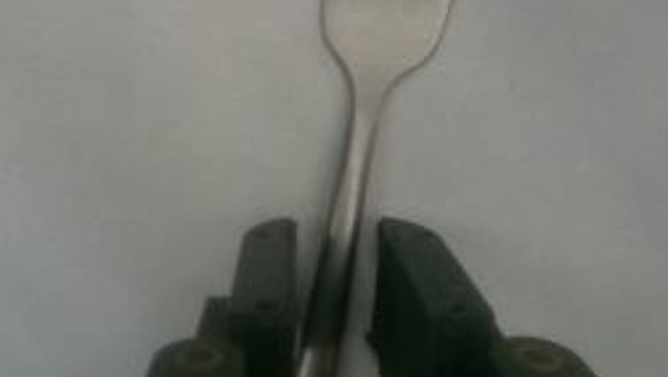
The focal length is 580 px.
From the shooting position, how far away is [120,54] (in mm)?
109

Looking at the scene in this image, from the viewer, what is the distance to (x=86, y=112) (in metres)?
0.108

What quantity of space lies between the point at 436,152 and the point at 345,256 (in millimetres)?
29

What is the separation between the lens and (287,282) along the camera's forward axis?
78 millimetres

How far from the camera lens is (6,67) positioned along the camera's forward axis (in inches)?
4.24

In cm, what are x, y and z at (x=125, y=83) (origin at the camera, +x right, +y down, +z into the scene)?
(-4.0, -2.0, 10.9)

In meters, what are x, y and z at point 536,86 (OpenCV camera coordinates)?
(0.037, -0.019, 0.112)

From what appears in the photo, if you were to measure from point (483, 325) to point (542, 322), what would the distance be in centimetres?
4.6

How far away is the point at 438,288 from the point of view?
0.077 m

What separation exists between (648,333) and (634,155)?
0.111 ft

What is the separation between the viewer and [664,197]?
0.370 feet

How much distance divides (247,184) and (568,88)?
0.062 meters

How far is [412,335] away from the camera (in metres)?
0.077

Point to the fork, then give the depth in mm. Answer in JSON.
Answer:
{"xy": [383, 27], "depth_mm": 110}

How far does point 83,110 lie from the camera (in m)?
0.108
